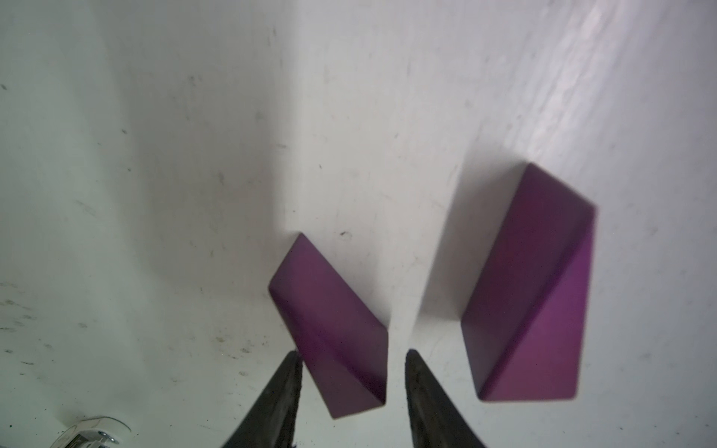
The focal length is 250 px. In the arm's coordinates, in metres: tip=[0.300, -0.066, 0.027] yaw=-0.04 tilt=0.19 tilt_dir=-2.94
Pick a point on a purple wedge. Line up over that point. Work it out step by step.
Purple wedge: at (333, 330)
Going straight down, the gripper lands at: (354, 362)
Offset right in the image: about -0.007 m
Offset up in the image: about 0.020 m
Image right, in the arm's axes = (cos(yaw), sin(yaw)) = (cos(-0.04), sin(-0.04)) = (0.999, -0.040)
Image up, in the arm's axes = (-sin(yaw), cos(yaw)) = (0.040, 0.999)
Move = offset right * image right + offset up * image up = -0.007 * (0.999, -0.040) + 0.020 * (0.040, 0.999) = (-0.006, 0.020) m
Target = tip + move = (0.300, -0.066) + (-0.006, 0.020) = (0.294, -0.046) m
Distance to move = sqrt((-0.006)^2 + 0.020^2) = 0.021 m
Lined up before the move (within 0.02 m)? 0.021 >= 0.02, so no
